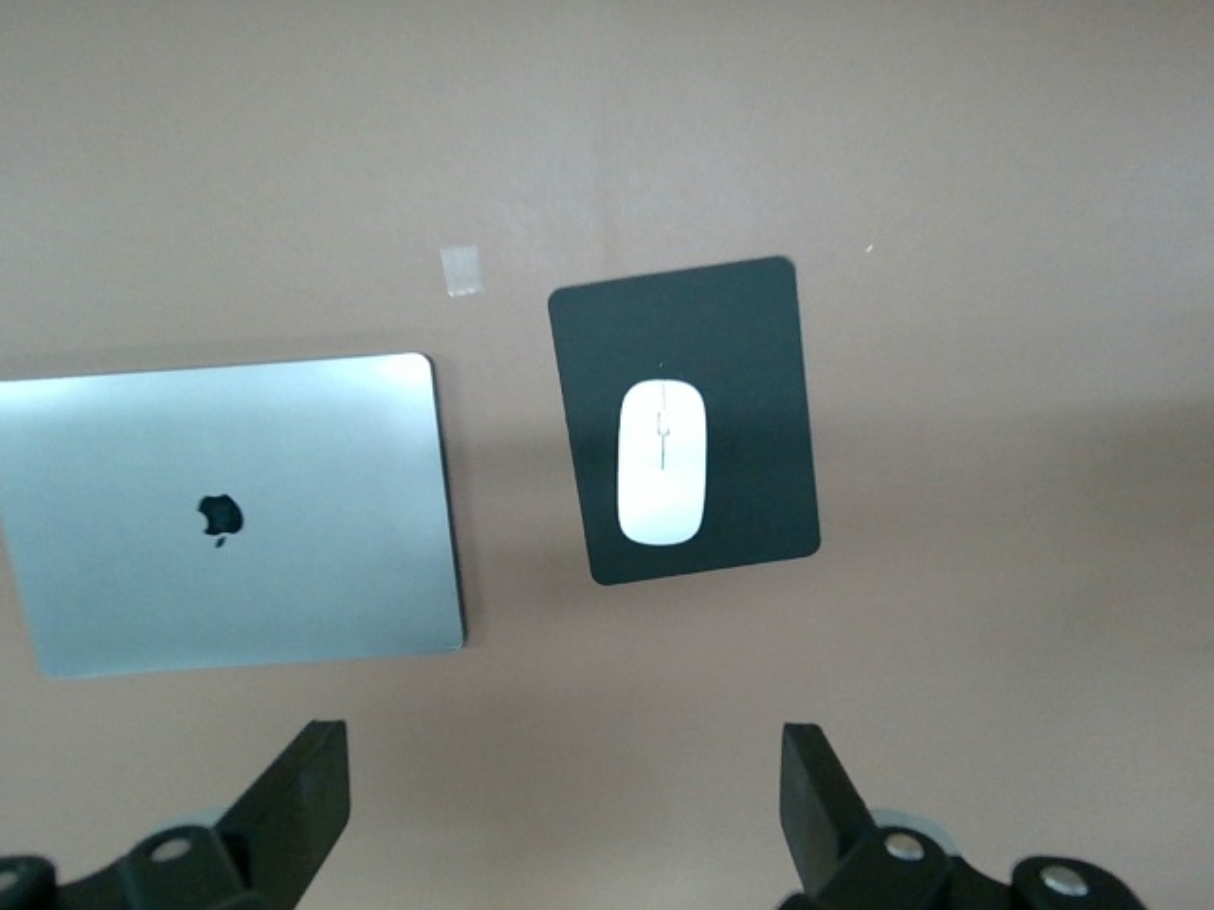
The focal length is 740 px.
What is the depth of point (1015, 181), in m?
0.470
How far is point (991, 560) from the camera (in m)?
0.524
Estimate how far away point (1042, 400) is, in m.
0.500
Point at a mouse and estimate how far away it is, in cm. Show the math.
Pixel: (664, 418)
Endpoints: (662, 380), (662, 545)
Size in pixels = 545 - 380 = 165 px
Physical size ≈ 11.4 cm
Distance from the camera = focal length × physical size / size in pixels = 740 × 11.4 / 165 = 51.1 cm
